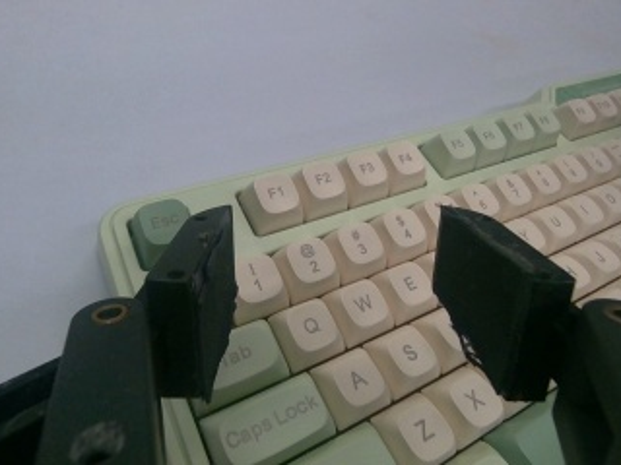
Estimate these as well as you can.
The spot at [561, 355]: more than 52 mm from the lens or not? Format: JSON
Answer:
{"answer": true}
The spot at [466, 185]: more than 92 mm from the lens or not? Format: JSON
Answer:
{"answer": true}
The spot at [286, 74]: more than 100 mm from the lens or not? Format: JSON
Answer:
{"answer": true}
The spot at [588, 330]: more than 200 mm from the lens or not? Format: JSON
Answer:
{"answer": false}
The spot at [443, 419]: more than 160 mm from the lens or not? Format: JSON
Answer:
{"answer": false}
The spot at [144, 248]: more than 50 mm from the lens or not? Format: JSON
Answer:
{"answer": true}
